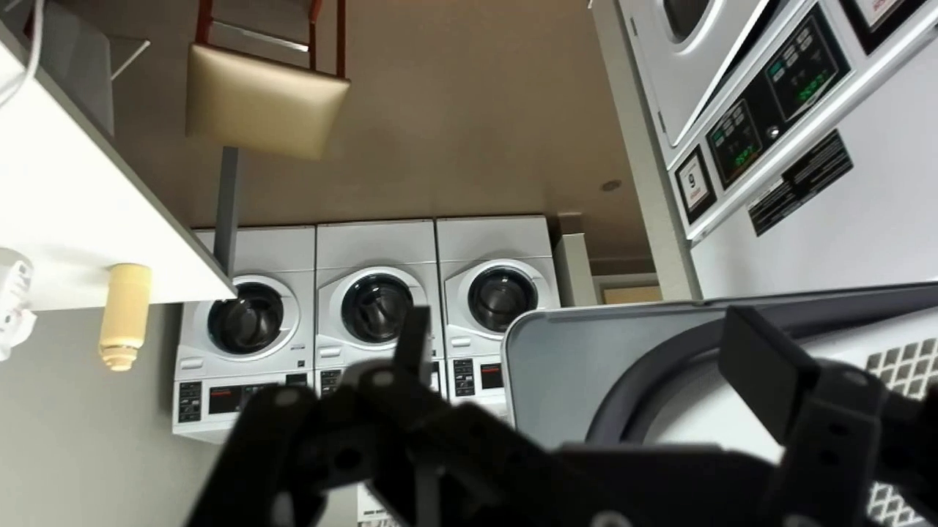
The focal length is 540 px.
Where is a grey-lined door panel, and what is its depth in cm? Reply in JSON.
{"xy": [565, 367], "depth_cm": 28.7}
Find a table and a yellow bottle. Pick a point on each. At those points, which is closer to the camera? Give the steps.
Table: pixel (89, 212), depth ≈ 127.1 cm
Yellow bottle: pixel (125, 315), depth ≈ 154.8 cm
Comparison: 127.1 < 154.8
Closer to the camera: table
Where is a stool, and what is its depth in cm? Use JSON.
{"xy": [264, 103], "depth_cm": 143.9}
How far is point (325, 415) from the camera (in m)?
0.111
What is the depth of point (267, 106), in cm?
144.5
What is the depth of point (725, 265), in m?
1.090
